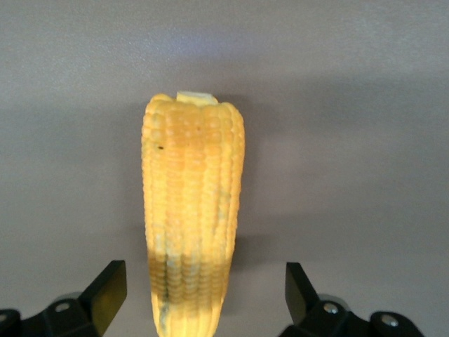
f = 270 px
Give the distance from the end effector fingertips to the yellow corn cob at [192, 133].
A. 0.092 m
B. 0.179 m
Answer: A. 0.092 m
